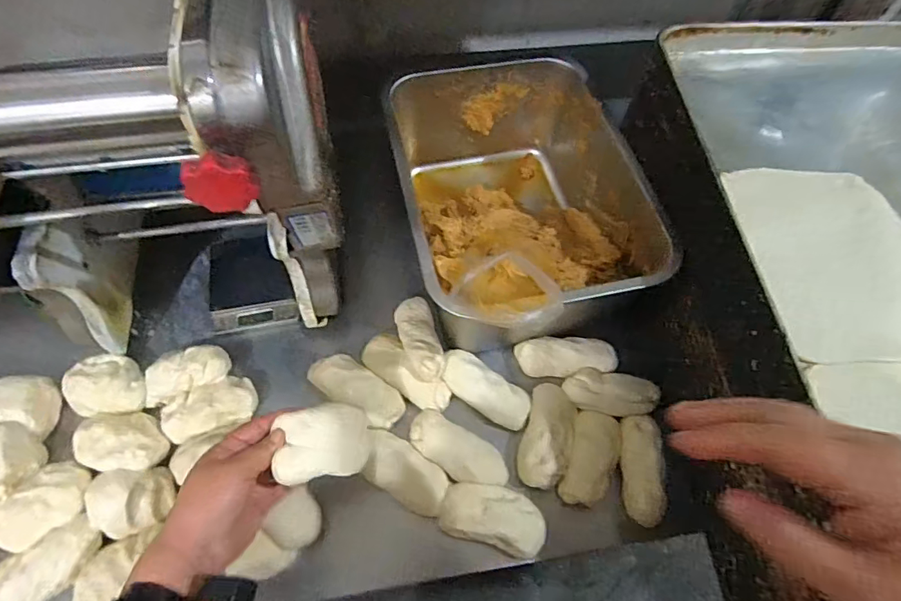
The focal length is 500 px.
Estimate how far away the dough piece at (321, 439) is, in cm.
43.2
